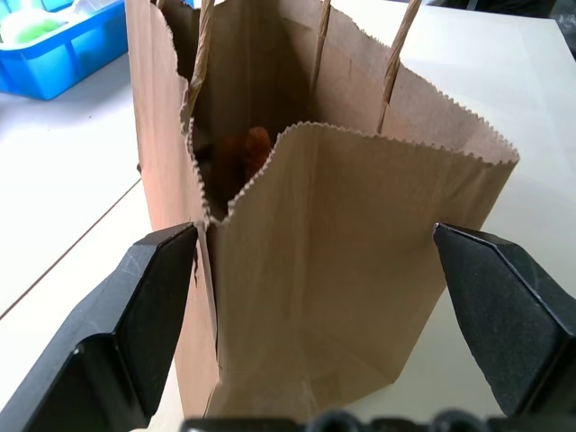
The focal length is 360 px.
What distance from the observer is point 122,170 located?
0.30 meters

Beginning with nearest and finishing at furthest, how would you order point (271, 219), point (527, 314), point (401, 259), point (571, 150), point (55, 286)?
point (527, 314)
point (271, 219)
point (401, 259)
point (55, 286)
point (571, 150)

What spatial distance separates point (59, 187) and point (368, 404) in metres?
0.27

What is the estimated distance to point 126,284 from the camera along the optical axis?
0.07 meters

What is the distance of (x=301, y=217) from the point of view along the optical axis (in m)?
0.10

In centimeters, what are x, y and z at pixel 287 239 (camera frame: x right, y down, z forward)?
(0.0, 0.6, 9.6)

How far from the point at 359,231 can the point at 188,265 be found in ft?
0.16

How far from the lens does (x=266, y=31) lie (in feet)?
0.81

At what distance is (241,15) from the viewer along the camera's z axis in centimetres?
23.6

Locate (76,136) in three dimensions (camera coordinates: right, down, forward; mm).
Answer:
(-196, -77, 331)

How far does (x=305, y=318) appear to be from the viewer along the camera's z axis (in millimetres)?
118

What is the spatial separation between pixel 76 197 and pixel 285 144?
0.829 ft

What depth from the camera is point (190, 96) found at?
0.339ft

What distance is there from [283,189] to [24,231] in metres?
0.25

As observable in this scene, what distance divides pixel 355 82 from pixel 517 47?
1.559 ft

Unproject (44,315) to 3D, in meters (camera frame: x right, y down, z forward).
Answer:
(-0.140, 0.056, 0.205)

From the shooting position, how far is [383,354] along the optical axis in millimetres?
144

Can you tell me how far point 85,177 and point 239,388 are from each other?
0.818 ft

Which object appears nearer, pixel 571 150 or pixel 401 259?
pixel 401 259

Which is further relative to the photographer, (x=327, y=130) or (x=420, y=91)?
(x=420, y=91)

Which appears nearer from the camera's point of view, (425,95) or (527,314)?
(527,314)

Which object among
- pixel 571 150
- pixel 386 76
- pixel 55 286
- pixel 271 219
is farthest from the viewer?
pixel 571 150

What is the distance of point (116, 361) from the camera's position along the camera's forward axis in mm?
61
